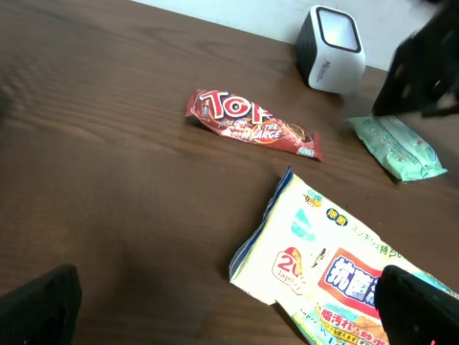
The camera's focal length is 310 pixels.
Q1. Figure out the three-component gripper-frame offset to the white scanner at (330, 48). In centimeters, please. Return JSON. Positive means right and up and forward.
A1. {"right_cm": 15.1, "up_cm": 3.7, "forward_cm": 40.8}

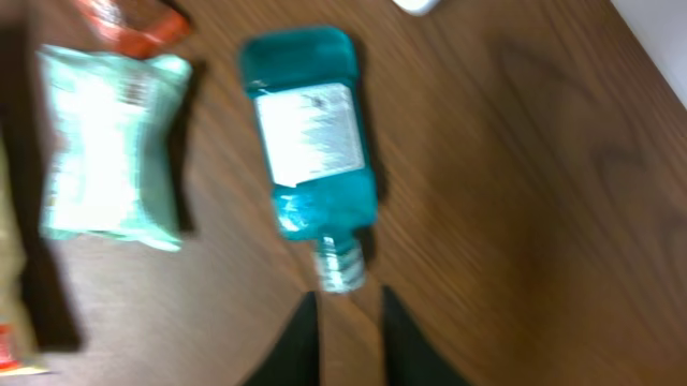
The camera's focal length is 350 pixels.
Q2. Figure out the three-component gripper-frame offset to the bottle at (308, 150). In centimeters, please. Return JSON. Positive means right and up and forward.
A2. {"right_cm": -2.1, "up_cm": 0.4, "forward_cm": 13.8}

